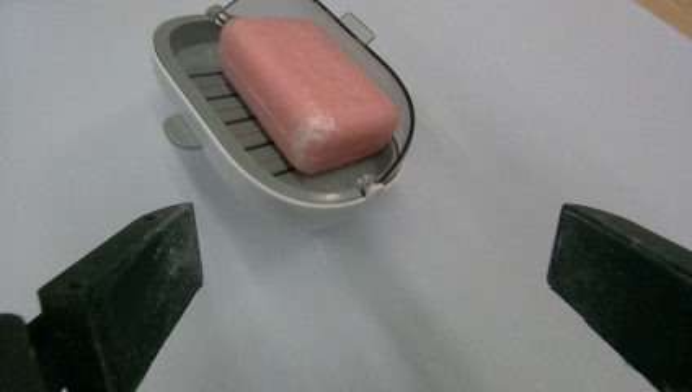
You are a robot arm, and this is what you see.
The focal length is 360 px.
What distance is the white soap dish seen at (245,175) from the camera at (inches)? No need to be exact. Around 5 in
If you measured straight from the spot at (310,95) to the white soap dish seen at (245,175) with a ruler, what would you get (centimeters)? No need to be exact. Around 4 cm
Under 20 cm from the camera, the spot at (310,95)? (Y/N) Y
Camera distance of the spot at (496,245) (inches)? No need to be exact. Around 7 in
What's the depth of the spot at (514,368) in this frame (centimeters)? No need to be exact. Around 15 cm
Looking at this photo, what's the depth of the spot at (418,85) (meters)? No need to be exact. Around 0.22 m
